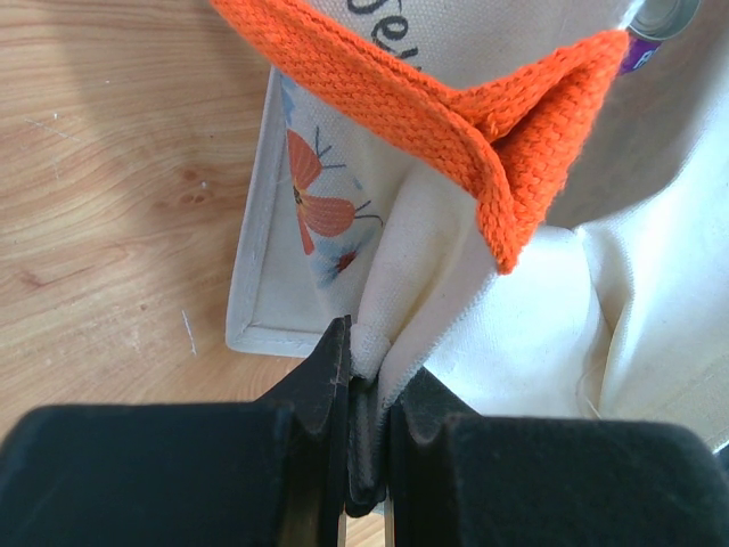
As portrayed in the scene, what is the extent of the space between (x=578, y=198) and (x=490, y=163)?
11.7 centimetres

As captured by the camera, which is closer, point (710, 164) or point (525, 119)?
point (525, 119)

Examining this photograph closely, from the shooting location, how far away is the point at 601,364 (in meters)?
0.156

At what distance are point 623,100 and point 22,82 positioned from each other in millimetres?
241

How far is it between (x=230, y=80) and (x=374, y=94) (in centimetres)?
16.2

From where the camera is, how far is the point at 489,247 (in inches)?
2.56

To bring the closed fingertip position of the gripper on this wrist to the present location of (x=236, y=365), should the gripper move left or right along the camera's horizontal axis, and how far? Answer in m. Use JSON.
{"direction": "left", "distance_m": 0.065}

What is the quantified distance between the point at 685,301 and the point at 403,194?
0.358 feet

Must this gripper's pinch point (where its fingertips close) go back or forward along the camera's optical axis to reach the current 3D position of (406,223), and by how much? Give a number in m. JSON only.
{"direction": "back", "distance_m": 0.050}

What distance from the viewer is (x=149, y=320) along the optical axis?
20.0cm

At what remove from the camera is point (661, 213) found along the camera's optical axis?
0.143 meters

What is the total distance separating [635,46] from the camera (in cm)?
16.5

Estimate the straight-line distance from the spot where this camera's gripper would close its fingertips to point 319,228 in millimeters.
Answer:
42

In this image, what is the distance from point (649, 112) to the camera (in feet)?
0.546

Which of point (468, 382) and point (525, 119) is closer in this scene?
point (525, 119)

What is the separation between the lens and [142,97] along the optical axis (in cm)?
19.3

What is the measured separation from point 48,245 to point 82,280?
19 millimetres

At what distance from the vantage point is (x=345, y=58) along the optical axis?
74 mm

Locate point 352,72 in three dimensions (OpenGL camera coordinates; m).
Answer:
(-0.003, 0.034, -0.074)

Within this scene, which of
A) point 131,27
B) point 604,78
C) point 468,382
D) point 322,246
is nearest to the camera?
point 604,78

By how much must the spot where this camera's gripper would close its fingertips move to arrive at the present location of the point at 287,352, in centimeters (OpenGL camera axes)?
(-4.0, -1.8, -6.9)

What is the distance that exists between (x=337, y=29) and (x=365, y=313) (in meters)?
0.059

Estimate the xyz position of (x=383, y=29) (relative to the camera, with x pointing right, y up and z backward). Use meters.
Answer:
(0.002, 0.049, -0.087)

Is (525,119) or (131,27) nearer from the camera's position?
(525,119)

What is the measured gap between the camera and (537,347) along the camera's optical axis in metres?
0.153

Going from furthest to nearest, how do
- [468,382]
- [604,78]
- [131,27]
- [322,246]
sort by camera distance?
[131,27]
[468,382]
[322,246]
[604,78]

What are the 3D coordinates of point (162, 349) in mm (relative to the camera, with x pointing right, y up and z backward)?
(-96, -33, -203)
